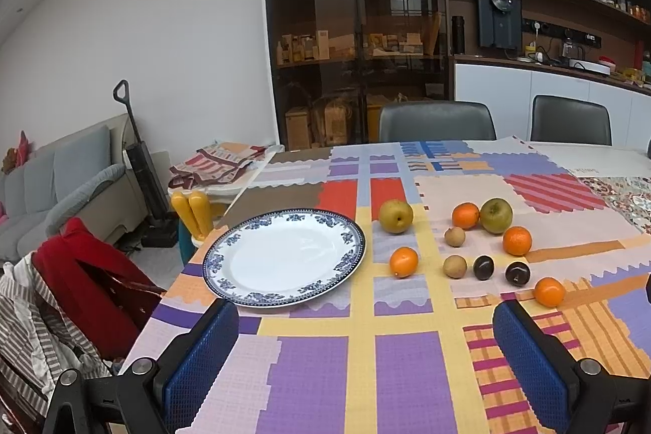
<question>Should the operator aim the camera further left or right to frame the green apple in the middle?</question>
<answer>Right</answer>
<question>Suppose a half-photo thumbnail must include the green apple. Which half, right or left, should it show?</question>
<answer>Right</answer>
